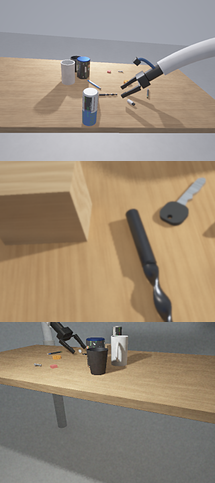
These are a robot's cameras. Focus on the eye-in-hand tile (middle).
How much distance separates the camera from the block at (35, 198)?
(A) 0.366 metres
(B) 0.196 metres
B
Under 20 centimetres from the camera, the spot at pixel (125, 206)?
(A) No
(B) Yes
A
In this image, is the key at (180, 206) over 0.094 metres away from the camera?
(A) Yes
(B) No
A
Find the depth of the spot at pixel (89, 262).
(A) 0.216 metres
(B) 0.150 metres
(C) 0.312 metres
A
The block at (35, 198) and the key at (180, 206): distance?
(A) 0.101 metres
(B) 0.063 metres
A
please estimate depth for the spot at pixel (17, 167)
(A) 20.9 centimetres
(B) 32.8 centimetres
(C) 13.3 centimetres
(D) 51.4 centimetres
A
